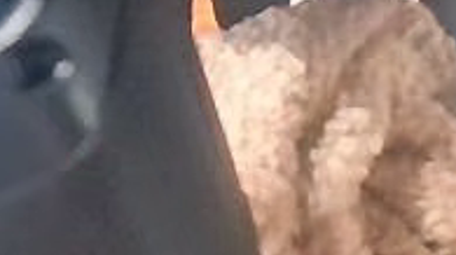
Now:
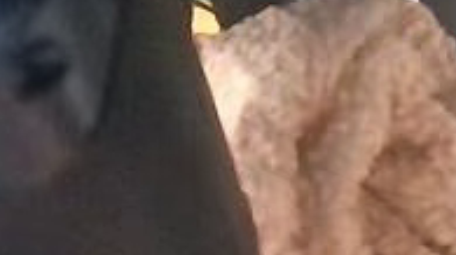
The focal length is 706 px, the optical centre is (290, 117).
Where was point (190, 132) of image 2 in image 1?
on the gripper
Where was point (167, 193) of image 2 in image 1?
on the gripper
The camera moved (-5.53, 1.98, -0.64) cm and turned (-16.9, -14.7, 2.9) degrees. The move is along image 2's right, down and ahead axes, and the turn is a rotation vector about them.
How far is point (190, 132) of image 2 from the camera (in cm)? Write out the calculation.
Same point in image 1: it moves with the camera, so can't triangulate
Depth by eye ≈ 7.0 cm
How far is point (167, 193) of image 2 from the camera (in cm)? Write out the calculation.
Same point in image 1: it moves with the camera, so can't triangulate
Depth by eye ≈ 6.8 cm
